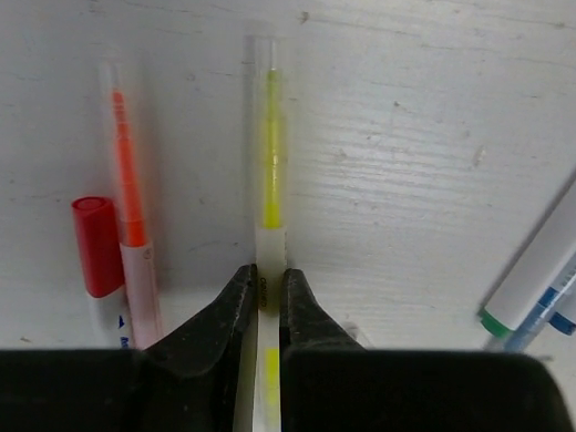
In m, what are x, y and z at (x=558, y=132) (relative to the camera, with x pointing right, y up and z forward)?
(0.085, 0.026, 0.136)

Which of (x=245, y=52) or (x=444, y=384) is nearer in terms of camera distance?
(x=444, y=384)

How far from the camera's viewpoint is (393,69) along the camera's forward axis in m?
0.124

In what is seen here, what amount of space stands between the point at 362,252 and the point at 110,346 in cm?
9.4

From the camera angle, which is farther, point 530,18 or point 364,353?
point 530,18

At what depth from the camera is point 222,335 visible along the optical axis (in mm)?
87

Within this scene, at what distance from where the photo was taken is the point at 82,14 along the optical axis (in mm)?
112

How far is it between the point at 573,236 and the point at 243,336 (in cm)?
11.8

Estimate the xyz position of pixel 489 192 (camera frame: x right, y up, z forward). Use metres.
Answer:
(0.067, 0.008, 0.144)

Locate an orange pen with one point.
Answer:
(127, 186)

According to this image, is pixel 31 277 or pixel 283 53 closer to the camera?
pixel 283 53

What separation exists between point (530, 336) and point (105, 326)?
157mm

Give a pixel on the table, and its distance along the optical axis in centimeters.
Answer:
[441,125], 13.2 centimeters

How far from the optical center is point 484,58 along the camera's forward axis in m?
0.124

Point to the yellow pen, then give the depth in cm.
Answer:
(270, 147), 13.2 cm

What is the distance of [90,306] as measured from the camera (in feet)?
0.472

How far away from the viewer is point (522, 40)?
0.123 m

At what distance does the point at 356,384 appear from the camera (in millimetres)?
33

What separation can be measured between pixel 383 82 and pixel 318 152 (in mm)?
27

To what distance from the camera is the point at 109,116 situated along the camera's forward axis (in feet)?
0.406
